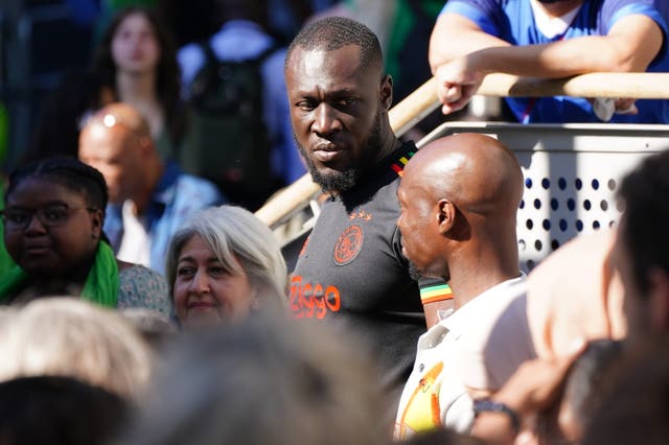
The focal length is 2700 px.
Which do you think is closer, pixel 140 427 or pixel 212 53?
pixel 140 427

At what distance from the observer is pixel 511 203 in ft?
23.8

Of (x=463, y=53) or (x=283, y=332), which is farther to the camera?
(x=463, y=53)

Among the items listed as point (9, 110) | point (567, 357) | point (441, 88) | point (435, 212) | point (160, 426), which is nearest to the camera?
point (160, 426)

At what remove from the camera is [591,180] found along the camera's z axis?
26.9 ft

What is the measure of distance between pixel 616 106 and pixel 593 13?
0.52 m

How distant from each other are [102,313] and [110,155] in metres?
7.97

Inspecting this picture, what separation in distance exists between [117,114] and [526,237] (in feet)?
16.5

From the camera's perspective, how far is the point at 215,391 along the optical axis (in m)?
3.42

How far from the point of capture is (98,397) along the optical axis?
436 centimetres

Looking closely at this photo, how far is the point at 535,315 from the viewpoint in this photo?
5641 millimetres

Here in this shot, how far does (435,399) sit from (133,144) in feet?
21.1

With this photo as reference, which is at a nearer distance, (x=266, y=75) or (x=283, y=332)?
(x=283, y=332)

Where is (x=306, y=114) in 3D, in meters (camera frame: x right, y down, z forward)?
(-0.09, -0.33, 8.34)

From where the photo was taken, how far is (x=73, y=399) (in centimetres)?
428

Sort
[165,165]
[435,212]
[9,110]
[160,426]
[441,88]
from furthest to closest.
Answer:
[9,110] > [165,165] > [441,88] > [435,212] > [160,426]

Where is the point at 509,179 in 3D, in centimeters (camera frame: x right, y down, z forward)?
(47, -12, 727)

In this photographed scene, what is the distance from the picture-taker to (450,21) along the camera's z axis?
9.44 m

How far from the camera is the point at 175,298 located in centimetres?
940

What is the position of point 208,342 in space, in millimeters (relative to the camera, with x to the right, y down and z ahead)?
(-168, 160, 3596)

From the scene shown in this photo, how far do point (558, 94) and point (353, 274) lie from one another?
1.09 meters

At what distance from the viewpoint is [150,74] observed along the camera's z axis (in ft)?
48.2

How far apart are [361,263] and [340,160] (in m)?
0.53
